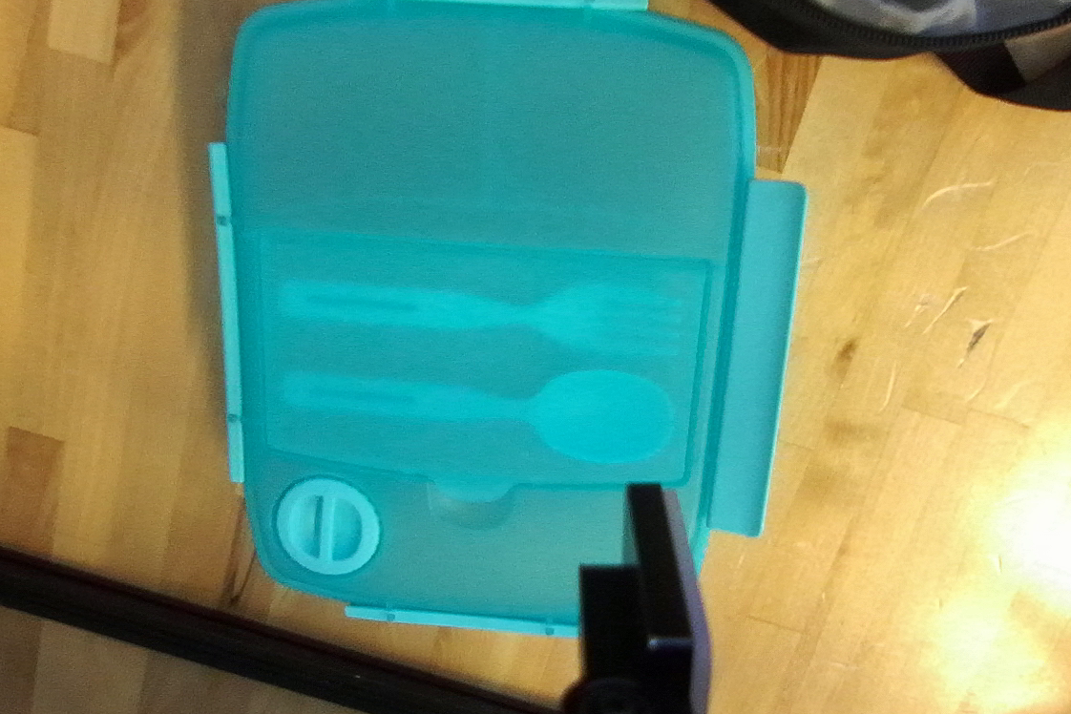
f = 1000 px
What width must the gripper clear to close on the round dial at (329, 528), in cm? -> Close to 4 cm.
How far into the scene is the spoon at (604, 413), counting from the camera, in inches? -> The camera is 15 in from the spoon at (604, 413).
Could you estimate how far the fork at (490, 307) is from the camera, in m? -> That's 0.36 m.
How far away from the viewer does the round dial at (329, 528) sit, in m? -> Roughly 0.40 m.
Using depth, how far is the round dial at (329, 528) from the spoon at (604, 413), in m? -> approx 0.12 m
